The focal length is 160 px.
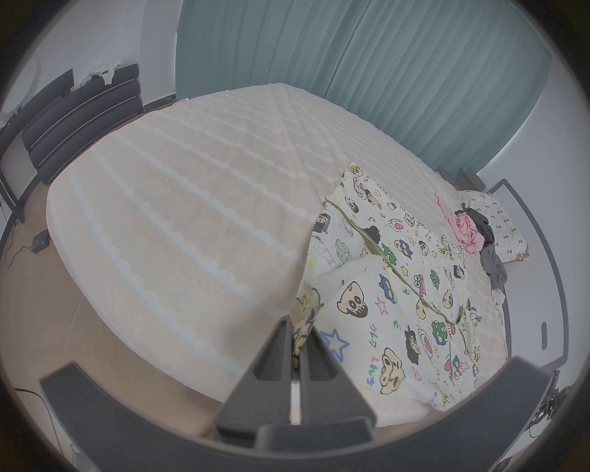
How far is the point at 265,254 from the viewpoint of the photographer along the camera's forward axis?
0.687ft

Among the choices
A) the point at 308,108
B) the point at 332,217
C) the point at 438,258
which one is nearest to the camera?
the point at 332,217

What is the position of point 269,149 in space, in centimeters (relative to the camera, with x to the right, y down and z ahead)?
(-5.8, -20.1, 34.1)

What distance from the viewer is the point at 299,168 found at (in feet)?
1.026

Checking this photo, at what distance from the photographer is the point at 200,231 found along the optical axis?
19.6cm

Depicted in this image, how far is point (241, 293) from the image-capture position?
0.175 m

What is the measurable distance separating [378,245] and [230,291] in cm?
24.9

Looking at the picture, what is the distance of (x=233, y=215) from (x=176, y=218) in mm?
83

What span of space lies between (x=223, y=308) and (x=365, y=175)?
0.445 meters

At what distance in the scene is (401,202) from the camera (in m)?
0.420

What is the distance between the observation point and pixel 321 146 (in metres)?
0.427

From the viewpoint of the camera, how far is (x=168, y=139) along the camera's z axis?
27.2cm

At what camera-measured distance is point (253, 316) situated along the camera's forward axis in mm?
165

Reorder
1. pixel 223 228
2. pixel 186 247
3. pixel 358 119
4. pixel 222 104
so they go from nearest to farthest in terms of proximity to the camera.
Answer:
pixel 186 247, pixel 223 228, pixel 222 104, pixel 358 119

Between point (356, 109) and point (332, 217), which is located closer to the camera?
point (332, 217)

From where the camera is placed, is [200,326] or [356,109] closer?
[200,326]

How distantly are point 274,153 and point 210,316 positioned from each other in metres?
0.337

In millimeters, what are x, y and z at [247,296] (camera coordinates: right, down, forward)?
(-54, 70, 175)

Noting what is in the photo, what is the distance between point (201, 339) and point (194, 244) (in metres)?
0.114

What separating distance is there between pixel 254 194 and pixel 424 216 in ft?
1.734

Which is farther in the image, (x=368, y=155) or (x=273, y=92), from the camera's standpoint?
(x=273, y=92)

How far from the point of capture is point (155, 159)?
0.233 meters

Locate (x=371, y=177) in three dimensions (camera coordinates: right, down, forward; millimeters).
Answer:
(230, -175, 433)
